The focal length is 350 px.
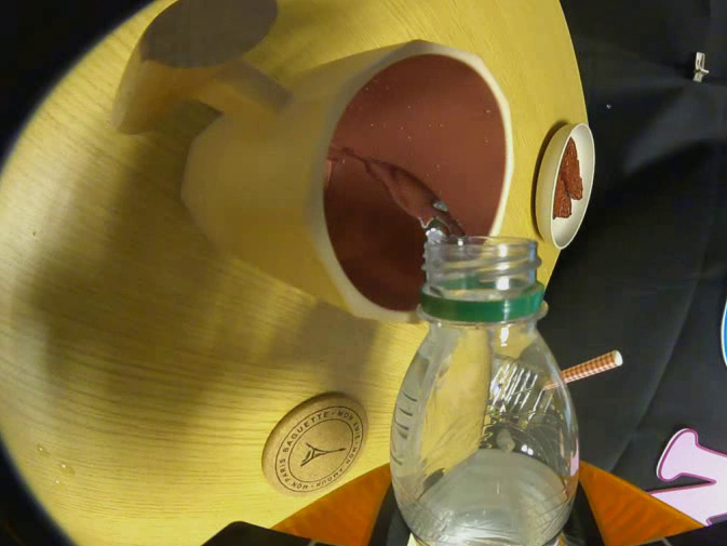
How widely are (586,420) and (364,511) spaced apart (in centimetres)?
52.3

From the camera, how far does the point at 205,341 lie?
153mm

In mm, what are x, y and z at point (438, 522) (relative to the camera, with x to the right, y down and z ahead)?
(15, 85, 80)

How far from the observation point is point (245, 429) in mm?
175

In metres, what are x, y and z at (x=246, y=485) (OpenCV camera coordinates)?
(-0.088, 0.140, 0.175)

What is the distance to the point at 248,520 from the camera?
0.565 feet

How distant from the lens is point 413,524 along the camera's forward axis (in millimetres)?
86

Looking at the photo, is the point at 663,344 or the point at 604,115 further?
the point at 604,115

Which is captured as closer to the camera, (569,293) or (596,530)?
(596,530)

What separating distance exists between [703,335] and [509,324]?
1.856ft

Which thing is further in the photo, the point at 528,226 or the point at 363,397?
the point at 528,226

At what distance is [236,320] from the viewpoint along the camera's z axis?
165 millimetres

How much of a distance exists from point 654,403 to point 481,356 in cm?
53.8

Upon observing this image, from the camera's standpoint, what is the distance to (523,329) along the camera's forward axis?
83 mm

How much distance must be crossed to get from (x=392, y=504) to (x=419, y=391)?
0.170 feet

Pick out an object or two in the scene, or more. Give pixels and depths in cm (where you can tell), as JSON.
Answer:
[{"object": "bottle", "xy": [485, 422], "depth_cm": 7.8}, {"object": "coaster", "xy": [315, 442], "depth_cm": 22.1}, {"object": "cup", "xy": [355, 174]}]

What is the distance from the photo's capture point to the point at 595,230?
0.55 metres

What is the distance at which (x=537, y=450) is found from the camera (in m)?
0.07
